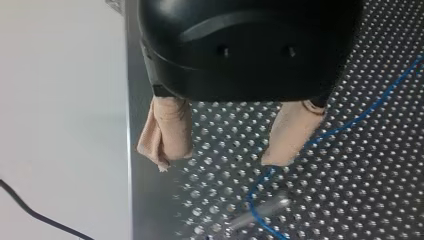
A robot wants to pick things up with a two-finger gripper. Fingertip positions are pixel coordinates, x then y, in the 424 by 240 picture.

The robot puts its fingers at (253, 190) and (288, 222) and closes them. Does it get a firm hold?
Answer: Yes

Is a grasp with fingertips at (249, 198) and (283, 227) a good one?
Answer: Yes

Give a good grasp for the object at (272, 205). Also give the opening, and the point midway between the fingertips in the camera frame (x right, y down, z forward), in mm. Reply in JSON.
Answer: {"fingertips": [[251, 194], [282, 226]], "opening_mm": 33, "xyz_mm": [40, 63, 236]}

